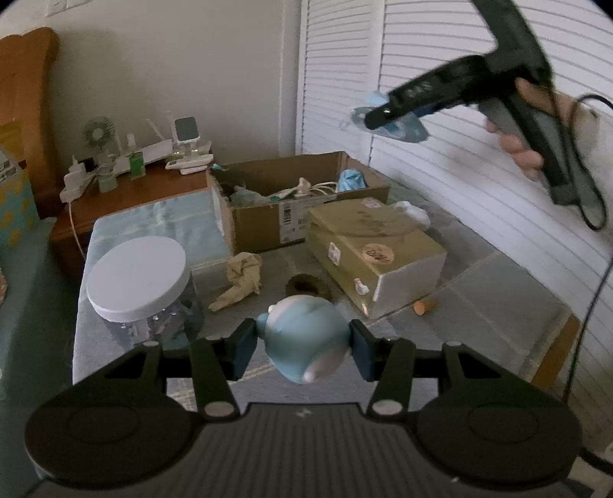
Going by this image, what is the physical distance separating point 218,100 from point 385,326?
36.33 inches

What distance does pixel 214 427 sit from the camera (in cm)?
5.2

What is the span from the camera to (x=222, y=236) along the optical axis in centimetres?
37.0

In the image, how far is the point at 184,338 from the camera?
0.231 m

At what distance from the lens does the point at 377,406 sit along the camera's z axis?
0.062 metres

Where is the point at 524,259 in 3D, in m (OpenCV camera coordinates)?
(0.341, 0.003, 0.345)

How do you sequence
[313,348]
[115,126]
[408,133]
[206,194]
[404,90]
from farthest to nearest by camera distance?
[115,126], [206,194], [408,133], [404,90], [313,348]

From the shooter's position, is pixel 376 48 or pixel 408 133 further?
pixel 376 48

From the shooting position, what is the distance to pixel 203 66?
0.749 m

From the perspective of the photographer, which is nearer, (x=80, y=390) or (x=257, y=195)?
(x=80, y=390)

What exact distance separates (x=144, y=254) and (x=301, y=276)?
0.158 meters

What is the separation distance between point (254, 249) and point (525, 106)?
0.316 m

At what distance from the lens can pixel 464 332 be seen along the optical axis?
253 mm

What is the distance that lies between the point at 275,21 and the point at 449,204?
2.827 ft

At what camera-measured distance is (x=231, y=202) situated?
392mm

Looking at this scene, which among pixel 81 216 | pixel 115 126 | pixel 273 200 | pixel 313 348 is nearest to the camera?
pixel 313 348

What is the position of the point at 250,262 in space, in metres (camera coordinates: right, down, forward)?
(-0.053, 0.005, 0.281)

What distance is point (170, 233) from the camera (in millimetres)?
373

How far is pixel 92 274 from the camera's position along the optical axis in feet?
0.658

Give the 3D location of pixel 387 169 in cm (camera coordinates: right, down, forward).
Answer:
(18.5, -19.7, 59.5)

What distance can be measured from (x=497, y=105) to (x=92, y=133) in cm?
81.8

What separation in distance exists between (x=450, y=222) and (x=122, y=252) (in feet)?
1.472

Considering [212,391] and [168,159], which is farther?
[168,159]
